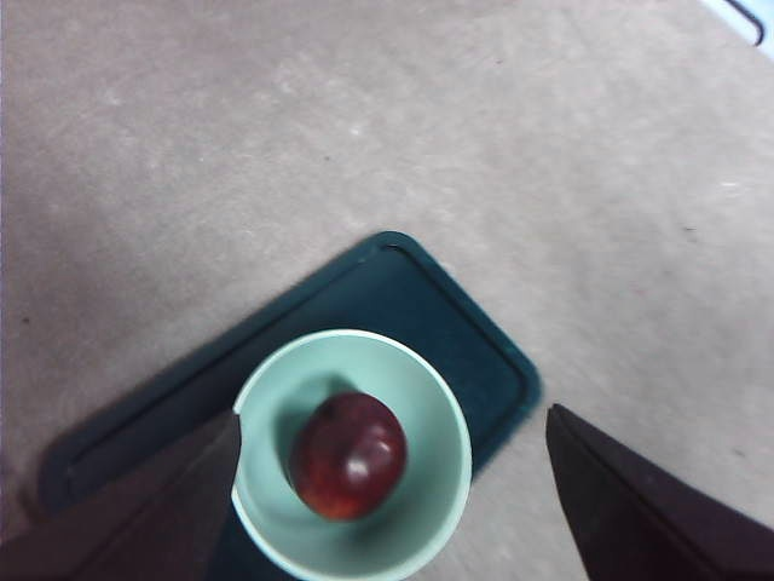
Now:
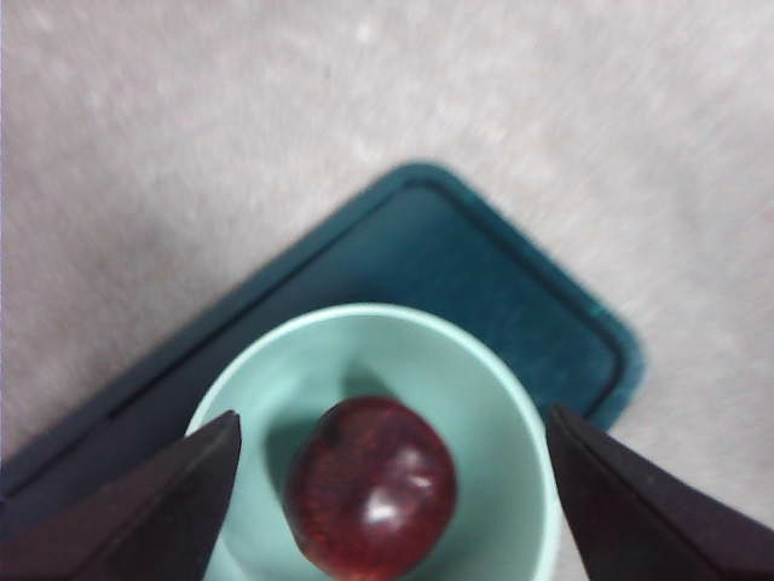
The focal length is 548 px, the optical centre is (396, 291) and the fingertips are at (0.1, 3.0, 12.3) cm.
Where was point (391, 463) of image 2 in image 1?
[366, 432]
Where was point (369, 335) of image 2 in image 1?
[352, 352]
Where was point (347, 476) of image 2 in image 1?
[338, 437]
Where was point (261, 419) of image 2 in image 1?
[273, 406]
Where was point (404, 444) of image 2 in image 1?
[375, 421]
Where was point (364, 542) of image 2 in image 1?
[346, 482]
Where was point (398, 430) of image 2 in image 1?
[371, 412]
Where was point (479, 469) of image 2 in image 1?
[422, 449]
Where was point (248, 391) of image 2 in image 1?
[268, 386]
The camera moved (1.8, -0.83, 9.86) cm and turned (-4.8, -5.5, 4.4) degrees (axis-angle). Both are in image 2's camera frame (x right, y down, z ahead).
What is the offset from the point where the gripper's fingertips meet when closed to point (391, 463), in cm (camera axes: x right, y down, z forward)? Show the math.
Same point in image 1: (366, 432)
Lens distortion: small
Without the rotation = (366, 432) rotated by (4.8, 5.5, -4.4) degrees = (428, 384)
Shift in y = 384 - 463 = -79 px
Pixels from centre = 384 - 291 = 93 px
Depth = (focal length · move down - pixels from centre · move ahead) / shift = (548 · (-0.83) - 93 · 9.86) / (-79) = (-454.84 - 916.98) / (-79) = -1371.82 / (-79) = 17.4 cm
Right of the camera = (x - centre x) · depth / focal length = (391 - 396) · 17.4 / 548 = -0.2 cm
Down from the camera = (y - centre y) · depth / focal length = (463 - 291) · 17.4 / 548 = 5.5 cm
From the fingertips = (right, down, depth) - fingertips = (-0.2, 5.5, 17.4) - (0.1, 3.0, 12.3) = (-0.3, 2.5, 5.1) cm
Would the fingertips close on that exact spot? no
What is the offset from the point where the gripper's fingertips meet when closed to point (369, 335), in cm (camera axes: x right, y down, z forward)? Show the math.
Same point in image 1: (352, 352)
Lens distortion: small
Without the rotation = (352, 352) rotated by (4.8, 5.5, -4.4) degrees = (408, 307)
Shift in x = 408 - 369 = 39 px
Pixels from centre = 408 - 396 = 12 px
Depth = (focal length · move right - pixels from centre · move ahead) / shift = (548 · 1.8 - 12 · 9.86) / 39 = (986.4 - 118.32) / 39 = 868.08 / 39 = 22.3 cm
Right of the camera = (x - centre x) · depth / focal length = (369 - 396) · 22.3 / 548 = -1.1 cm
Down from the camera = (y - centre y) · depth / focal length = (335 - 291) · 22.3 / 548 = 1.8 cm
From the fingertips = (right, down, depth) - fingertips = (-1.1, 1.8, 22.3) - (0.1, 3.0, 12.3) = (-1.2, -1.2, 10.0) cm
Would the fingertips close on that exact spot? no
